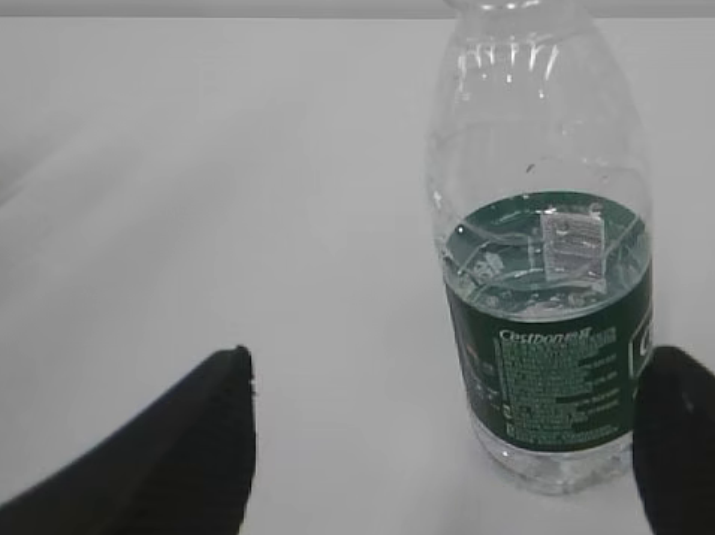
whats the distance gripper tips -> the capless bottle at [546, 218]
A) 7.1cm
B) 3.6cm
A) 7.1cm
